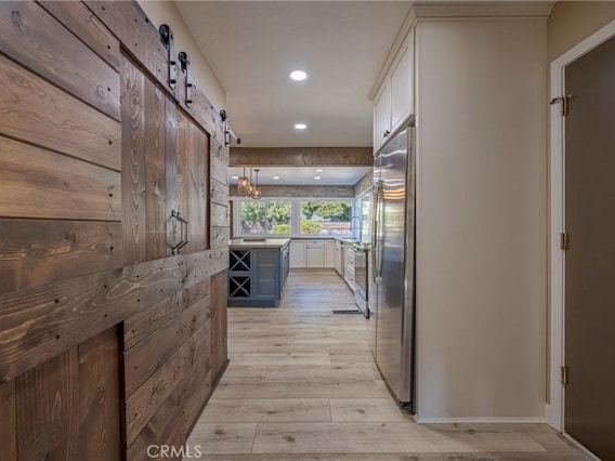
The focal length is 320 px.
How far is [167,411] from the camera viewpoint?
1530 mm

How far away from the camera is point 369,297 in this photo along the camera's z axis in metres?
3.87

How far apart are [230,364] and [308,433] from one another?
1125 mm

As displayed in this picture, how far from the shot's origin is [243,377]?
8.27 ft

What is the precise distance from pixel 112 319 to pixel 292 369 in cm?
188

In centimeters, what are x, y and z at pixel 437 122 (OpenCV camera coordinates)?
(78, -64, 191)

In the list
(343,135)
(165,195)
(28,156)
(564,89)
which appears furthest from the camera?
(343,135)

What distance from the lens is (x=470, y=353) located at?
193 centimetres

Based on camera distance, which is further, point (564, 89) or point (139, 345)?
point (564, 89)

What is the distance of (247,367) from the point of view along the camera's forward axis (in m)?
2.70

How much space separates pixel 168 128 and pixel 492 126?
71.9 inches

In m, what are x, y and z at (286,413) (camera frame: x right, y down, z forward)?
(-0.14, 1.17, 2.04)

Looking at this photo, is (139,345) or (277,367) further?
(277,367)

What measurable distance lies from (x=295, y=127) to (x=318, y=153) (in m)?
1.10

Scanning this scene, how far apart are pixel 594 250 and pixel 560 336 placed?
0.54 metres

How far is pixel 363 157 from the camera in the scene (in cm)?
521

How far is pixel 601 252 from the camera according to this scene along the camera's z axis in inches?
63.2

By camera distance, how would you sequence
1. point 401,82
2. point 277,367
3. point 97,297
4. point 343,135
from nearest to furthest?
point 97,297
point 401,82
point 277,367
point 343,135

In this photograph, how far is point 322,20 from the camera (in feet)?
6.39

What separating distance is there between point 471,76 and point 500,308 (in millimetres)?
1407

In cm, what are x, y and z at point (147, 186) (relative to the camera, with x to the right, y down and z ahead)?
(-68, -19, 134)

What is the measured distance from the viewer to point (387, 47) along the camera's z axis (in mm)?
2239

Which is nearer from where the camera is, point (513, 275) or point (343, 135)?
point (513, 275)
